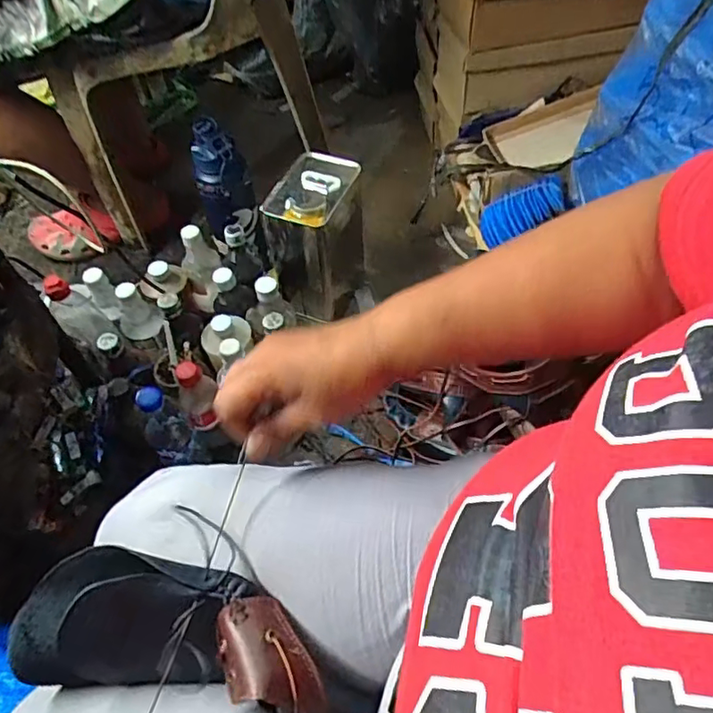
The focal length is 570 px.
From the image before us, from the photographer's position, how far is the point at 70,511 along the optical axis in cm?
79.3

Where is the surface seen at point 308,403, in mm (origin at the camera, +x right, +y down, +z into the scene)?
(-31, 30, 367)

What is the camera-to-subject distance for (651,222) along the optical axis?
0.32 m

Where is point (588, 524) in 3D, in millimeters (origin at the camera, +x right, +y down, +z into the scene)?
(70, 51, 173)

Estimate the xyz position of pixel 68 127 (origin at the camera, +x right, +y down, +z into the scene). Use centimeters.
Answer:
(-48.0, -38.2, 95.8)

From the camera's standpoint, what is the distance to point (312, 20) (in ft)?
4.48

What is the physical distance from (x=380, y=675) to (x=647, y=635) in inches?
9.68

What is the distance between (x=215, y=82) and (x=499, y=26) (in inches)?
32.24

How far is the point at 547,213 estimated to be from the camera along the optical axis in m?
0.78

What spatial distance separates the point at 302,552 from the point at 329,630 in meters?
0.05

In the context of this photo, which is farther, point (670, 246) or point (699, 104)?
point (699, 104)

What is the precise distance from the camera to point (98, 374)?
34.79 inches

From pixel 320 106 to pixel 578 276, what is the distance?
4.094 ft

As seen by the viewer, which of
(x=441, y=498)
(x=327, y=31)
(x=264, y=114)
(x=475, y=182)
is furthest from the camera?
(x=264, y=114)

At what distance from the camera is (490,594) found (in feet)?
0.74

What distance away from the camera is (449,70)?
1.02m

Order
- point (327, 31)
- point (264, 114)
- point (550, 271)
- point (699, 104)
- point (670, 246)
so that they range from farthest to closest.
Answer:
point (264, 114) → point (327, 31) → point (699, 104) → point (550, 271) → point (670, 246)

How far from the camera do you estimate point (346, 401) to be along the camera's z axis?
0.37 meters

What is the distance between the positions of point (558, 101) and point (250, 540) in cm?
93.5

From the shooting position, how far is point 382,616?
13.45 inches

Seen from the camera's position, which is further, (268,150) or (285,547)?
(268,150)

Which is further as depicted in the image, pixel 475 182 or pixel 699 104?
pixel 475 182

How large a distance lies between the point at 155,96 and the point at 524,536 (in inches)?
59.75
